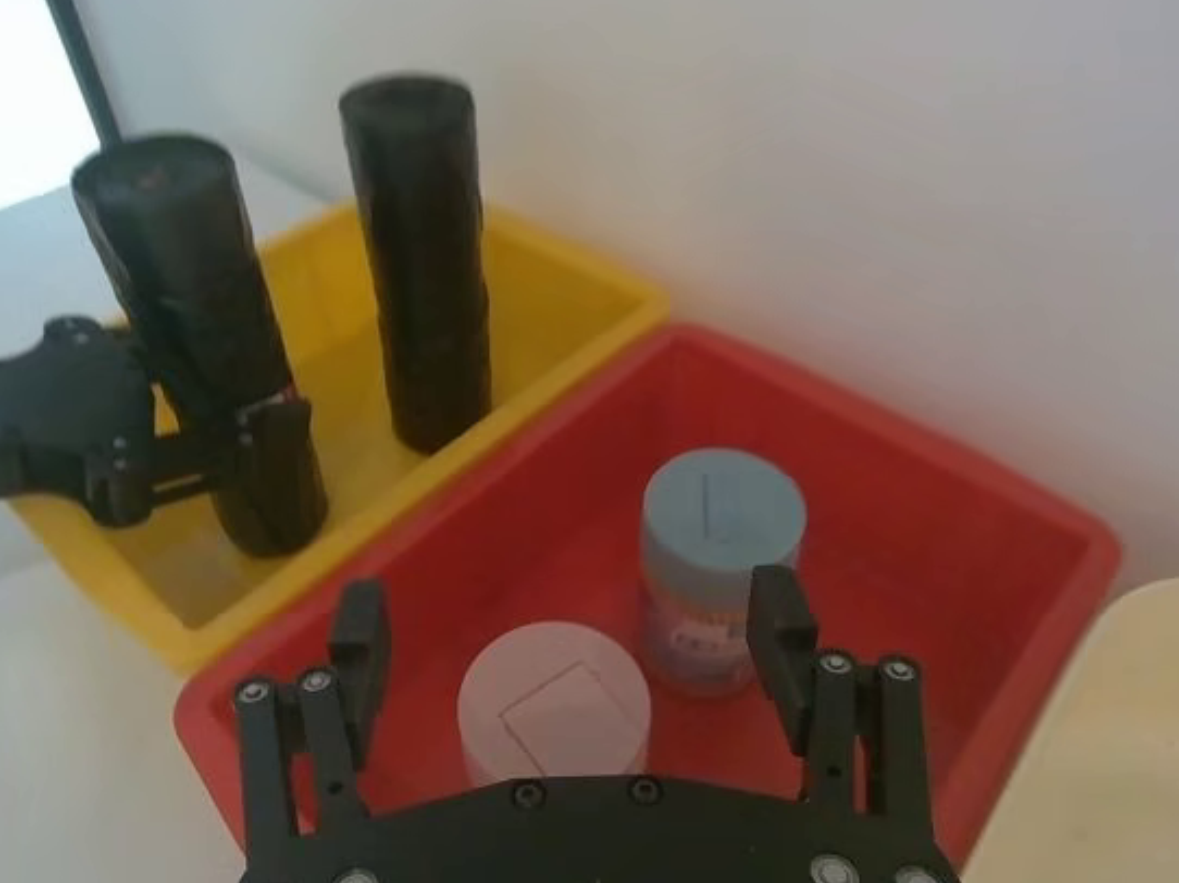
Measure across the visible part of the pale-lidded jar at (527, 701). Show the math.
Physical size ≈ 4.8 cm
Edges: (458, 707), (649, 693)
Apparent size = √((649 − 458)² + (707 − 693)²) = 192 px
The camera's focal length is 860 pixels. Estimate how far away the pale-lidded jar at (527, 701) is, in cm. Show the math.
Distance from the camera = focal length × physical size / apparent size = 860 × 4.8 / 192 = 21.5 cm
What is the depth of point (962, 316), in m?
0.30
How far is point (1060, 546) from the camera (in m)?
0.27
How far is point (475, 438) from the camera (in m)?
0.30
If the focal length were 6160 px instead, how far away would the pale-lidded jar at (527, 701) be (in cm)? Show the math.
Distance from the camera = focal length × physical size / apparent size = 6160 × 4.8 / 192 = 154.0 cm
